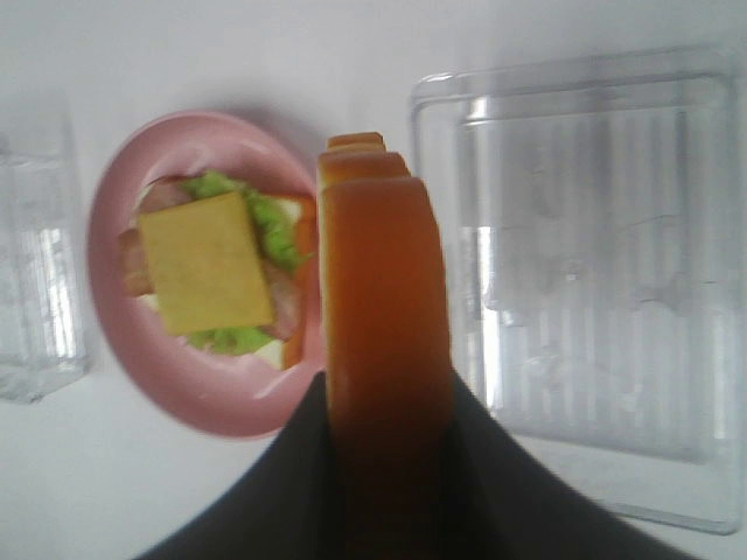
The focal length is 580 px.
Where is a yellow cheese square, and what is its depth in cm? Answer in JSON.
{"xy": [201, 244], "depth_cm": 35.2}
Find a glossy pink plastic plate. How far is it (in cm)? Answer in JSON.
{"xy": [227, 396], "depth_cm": 39.4}
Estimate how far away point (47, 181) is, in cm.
45.2
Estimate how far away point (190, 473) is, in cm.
42.8
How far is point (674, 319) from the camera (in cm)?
28.2
